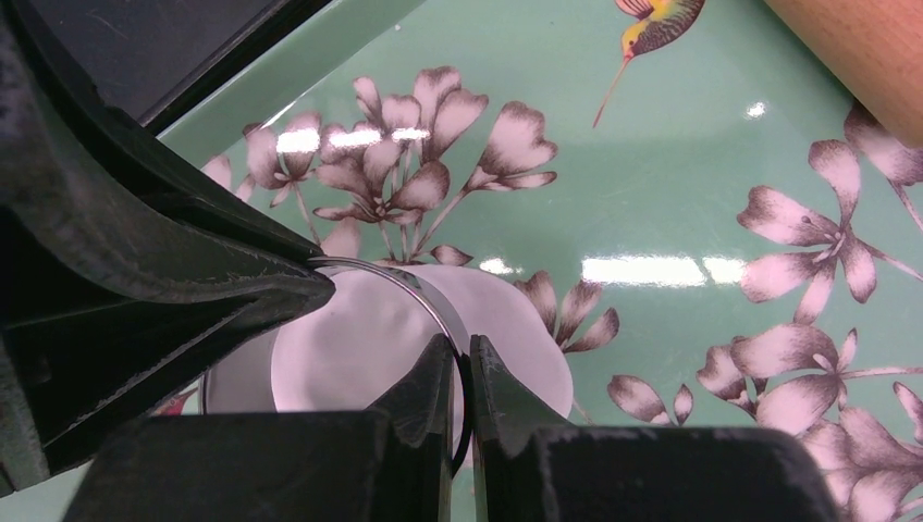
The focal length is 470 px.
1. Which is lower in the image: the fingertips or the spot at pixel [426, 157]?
The fingertips.
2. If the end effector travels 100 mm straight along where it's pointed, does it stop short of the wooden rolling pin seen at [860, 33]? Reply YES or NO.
NO.
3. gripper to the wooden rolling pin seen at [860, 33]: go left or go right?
right
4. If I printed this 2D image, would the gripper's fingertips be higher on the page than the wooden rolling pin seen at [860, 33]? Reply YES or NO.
NO.
